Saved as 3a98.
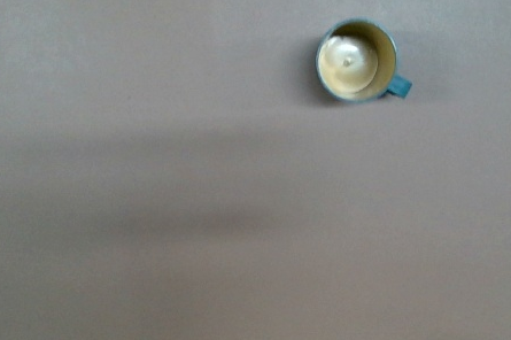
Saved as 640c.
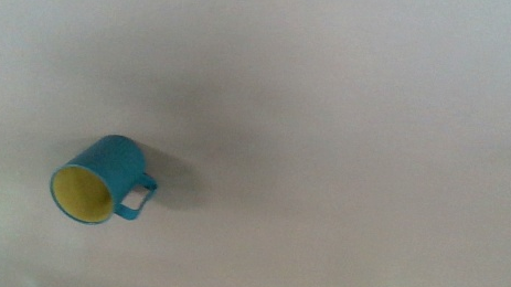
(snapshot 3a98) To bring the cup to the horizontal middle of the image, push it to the left.
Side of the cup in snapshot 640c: left.
